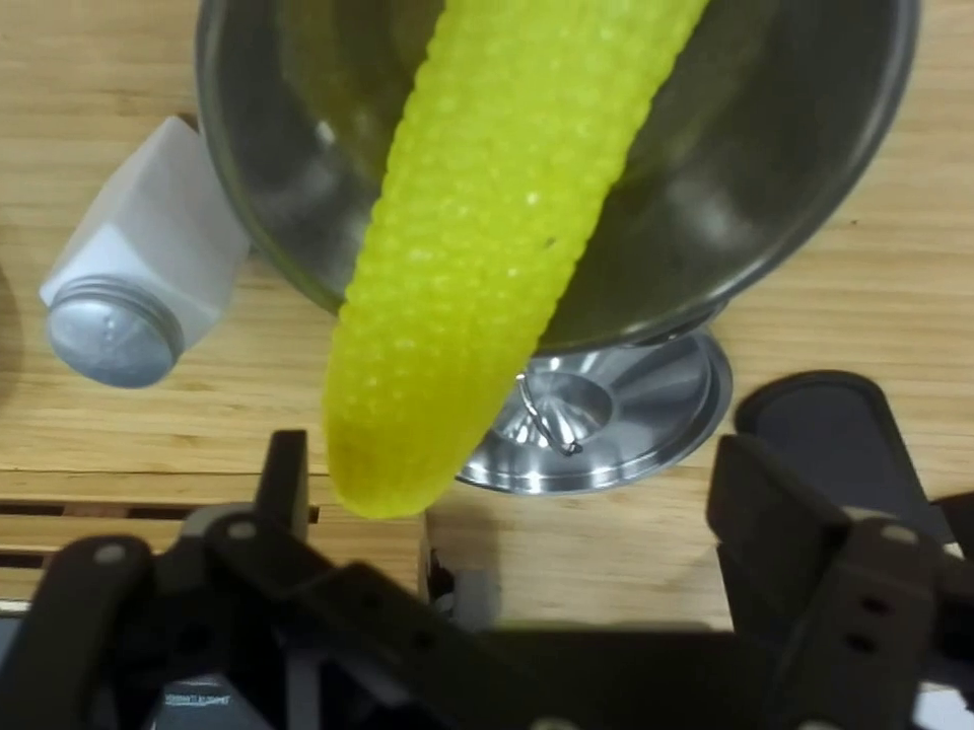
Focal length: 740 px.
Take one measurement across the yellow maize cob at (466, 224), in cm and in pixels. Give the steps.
Physical size ≈ 4.0 cm
Edges: (383, 183), (569, 275)
Apparent size = √((569 − 383)² + (275 − 183)²) = 208 px
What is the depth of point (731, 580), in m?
0.338
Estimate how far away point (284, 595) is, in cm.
9.5
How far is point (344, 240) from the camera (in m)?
0.170
